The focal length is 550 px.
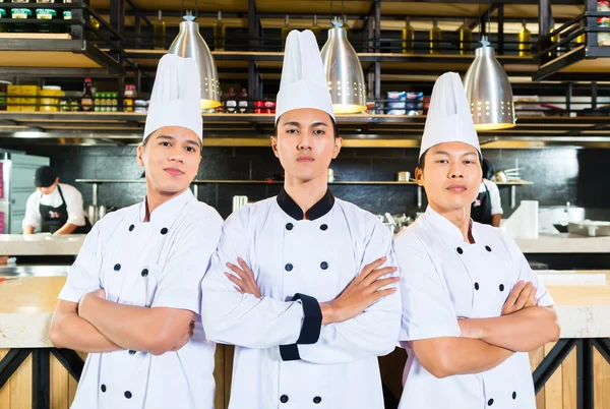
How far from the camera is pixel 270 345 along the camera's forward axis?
4.58ft

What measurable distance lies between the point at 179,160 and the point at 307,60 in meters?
0.49

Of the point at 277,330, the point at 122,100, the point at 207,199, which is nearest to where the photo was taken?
the point at 277,330

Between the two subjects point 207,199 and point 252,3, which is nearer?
point 252,3

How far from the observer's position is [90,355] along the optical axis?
161 centimetres

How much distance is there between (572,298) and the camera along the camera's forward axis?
200cm

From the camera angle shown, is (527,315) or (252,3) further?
(252,3)

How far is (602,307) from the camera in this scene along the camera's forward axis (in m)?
1.87

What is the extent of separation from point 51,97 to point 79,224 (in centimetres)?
167

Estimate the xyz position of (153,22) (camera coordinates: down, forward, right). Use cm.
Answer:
(-156, 478, -131)

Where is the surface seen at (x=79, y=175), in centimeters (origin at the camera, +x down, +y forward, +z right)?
(-33, 631, -256)

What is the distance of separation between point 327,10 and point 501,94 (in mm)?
2194

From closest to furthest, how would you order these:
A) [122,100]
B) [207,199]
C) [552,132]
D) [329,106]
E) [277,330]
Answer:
[277,330], [329,106], [122,100], [552,132], [207,199]

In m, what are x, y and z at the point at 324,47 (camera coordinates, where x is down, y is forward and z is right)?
(-0.72, 2.56, 0.09)

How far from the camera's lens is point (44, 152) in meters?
6.38

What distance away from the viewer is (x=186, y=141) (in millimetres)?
1636

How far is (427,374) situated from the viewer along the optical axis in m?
1.57

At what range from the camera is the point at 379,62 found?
4.09 meters

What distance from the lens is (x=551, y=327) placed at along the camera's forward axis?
1.55 m

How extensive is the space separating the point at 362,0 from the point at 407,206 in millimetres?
2730

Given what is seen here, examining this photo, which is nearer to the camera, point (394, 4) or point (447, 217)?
point (447, 217)

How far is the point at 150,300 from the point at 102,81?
4961mm

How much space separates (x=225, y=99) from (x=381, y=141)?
2.34 m
